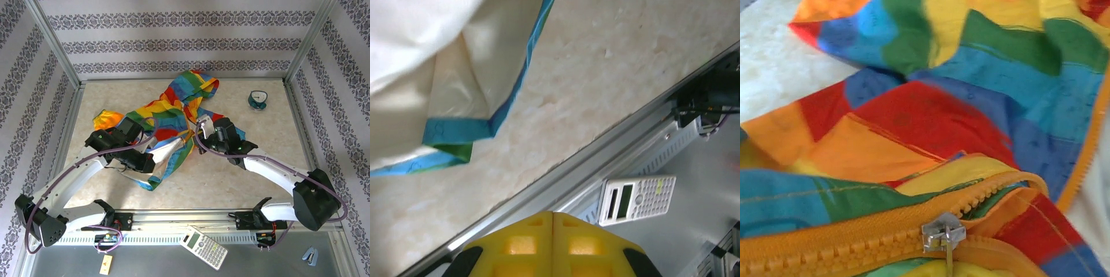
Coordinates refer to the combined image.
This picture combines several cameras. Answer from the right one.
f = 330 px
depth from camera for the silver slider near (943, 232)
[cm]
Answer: About 8.6 cm from the camera.
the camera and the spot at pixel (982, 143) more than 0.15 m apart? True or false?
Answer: true
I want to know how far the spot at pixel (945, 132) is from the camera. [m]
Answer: 0.270 m from the camera.
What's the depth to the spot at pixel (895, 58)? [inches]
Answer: 12.8 in from the camera.
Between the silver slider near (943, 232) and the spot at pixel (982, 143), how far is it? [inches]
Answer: 6.9 in
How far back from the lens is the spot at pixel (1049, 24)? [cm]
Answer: Maybe 28.2 cm.
